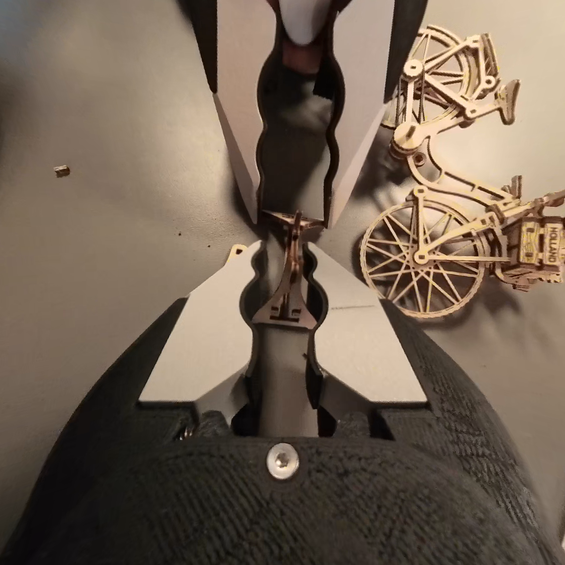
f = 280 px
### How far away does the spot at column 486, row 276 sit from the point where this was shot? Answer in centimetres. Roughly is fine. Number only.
17

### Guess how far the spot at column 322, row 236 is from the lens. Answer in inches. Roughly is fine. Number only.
6

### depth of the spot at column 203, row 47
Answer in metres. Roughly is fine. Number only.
0.11

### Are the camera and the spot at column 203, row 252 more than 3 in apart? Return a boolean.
True

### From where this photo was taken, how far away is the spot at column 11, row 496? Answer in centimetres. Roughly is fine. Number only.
12

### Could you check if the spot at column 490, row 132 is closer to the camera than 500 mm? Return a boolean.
True

